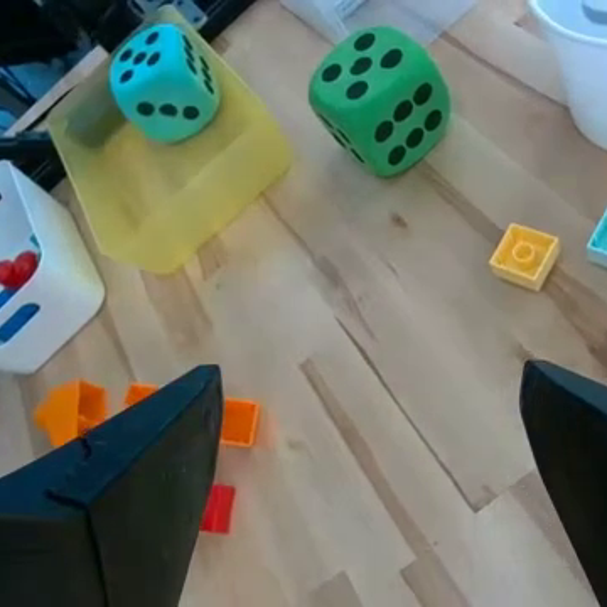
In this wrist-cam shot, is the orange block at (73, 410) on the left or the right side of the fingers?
Left

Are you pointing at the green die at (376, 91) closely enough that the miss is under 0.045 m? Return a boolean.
False

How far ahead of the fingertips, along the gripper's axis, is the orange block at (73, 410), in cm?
29.4 cm

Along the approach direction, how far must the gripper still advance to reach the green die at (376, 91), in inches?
12.0 in

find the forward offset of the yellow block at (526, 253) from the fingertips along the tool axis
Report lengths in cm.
24.1 cm

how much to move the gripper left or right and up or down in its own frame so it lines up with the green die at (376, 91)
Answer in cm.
2.0 cm to the right, 5.7 cm up

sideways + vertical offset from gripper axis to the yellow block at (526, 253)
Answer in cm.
11.3 cm to the right, 3.9 cm down

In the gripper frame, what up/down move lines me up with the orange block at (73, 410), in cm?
18.8 cm down

